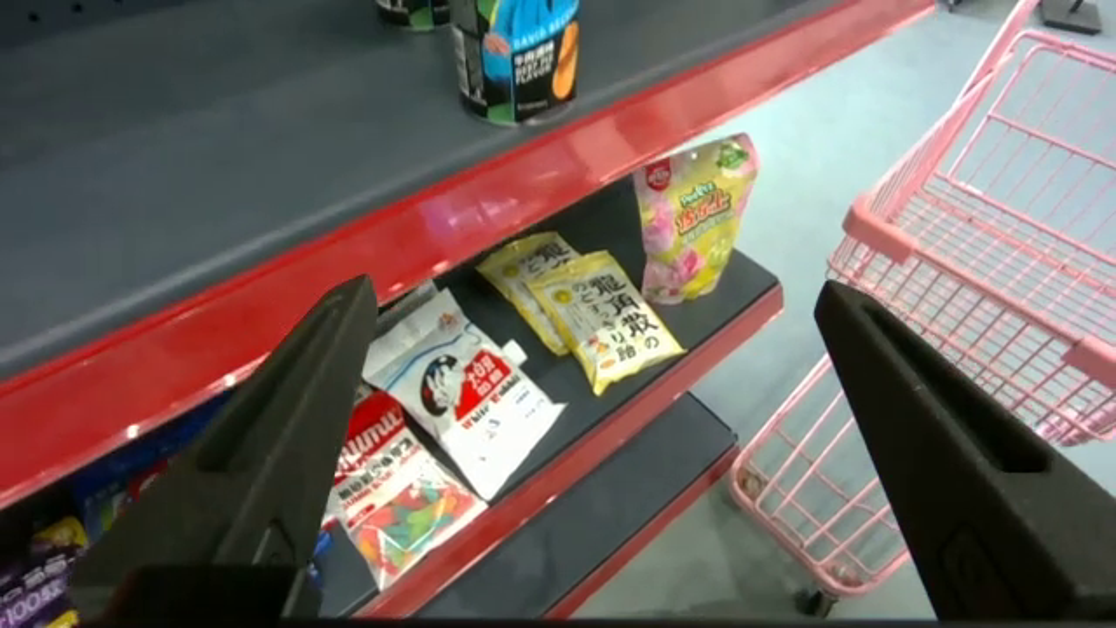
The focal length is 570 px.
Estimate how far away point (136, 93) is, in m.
0.335
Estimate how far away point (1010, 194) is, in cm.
179.1
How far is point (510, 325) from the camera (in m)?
0.751
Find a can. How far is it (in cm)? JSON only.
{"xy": [513, 34], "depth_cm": 26.2}
